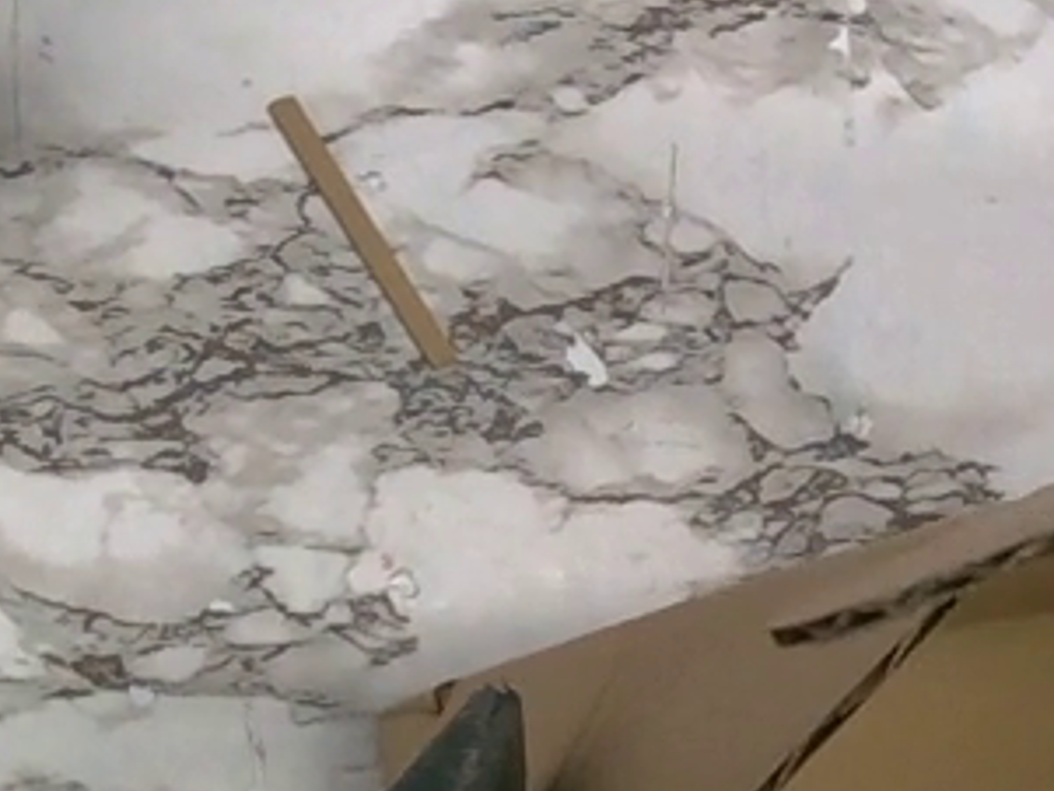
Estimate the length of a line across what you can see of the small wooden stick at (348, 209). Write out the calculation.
Physical span ≈ 5.0 cm
Endpoints: (278, 98), (447, 364)
Apparent span = √((447 − 278)² + (364 − 98)²) = 315 px
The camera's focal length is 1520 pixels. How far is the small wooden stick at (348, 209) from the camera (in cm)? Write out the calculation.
Distance = focal length × physical span / apparent span = 1520 × 5.0 / 315 = 24.1 cm
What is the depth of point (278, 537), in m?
0.237
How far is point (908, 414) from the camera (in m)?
0.289
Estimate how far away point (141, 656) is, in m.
0.226
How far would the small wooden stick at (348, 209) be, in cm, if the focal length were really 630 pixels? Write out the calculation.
Distance = focal length × physical span / apparent span = 630 × 5.0 / 315 = 10.0 cm
